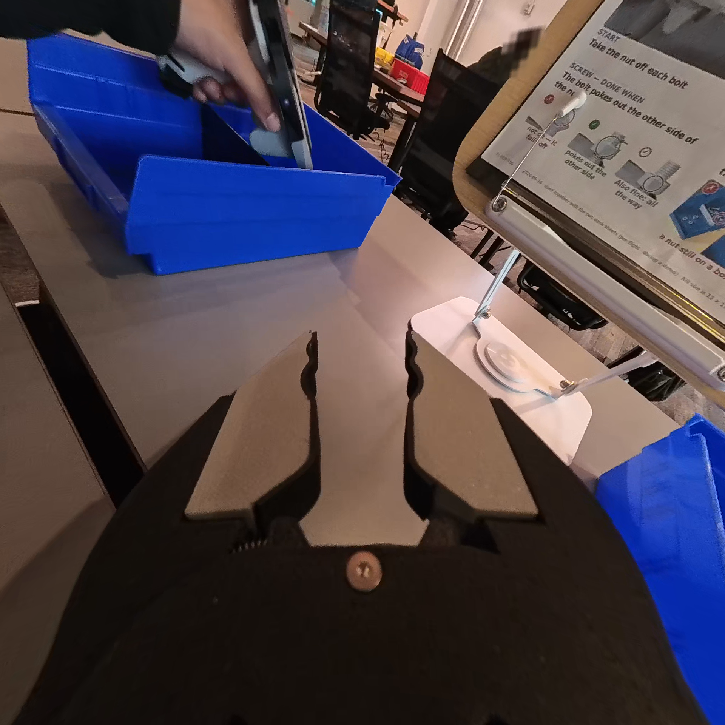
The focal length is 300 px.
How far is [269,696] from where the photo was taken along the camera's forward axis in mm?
38

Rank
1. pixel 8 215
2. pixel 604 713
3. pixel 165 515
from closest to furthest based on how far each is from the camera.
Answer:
pixel 604 713
pixel 165 515
pixel 8 215

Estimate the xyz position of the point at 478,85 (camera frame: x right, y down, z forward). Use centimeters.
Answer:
(57.4, -137.4, 150.9)

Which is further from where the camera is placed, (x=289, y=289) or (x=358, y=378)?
(x=289, y=289)

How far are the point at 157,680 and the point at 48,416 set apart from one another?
20.2cm

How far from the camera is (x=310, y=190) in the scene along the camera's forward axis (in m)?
0.29

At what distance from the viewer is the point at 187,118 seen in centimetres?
35.5

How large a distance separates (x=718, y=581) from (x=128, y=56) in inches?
23.04

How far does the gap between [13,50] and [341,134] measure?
1.566 feet

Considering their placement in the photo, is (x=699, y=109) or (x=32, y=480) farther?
(x=699, y=109)

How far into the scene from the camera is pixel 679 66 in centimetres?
20.6

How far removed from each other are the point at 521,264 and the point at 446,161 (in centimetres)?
152.0

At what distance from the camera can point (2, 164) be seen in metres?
0.28

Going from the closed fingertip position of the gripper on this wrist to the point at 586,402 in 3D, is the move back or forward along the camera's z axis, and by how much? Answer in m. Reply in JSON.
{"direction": "forward", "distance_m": 0.237}

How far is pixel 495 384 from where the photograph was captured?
1.132 feet

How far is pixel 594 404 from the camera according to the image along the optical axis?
0.40 meters

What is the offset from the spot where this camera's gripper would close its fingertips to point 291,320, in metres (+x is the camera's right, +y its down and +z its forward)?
(-0.068, -0.026, 0.141)

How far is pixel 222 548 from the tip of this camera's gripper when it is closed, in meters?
0.11

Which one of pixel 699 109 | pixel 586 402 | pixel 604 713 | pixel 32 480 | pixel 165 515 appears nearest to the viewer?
pixel 604 713

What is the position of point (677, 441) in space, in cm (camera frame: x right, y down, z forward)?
(25.5, 6.4, 24.6)

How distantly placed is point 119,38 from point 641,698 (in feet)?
1.30

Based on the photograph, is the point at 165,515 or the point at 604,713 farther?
the point at 165,515

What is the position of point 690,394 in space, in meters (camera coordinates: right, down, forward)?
(2.856, 0.275, 2.649)

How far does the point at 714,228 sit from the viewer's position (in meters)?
0.20

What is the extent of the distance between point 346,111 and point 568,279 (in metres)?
2.92

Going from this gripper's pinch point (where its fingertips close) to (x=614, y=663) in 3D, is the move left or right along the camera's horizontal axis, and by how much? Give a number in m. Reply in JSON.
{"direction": "right", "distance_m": 0.034}

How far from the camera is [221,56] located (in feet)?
0.83
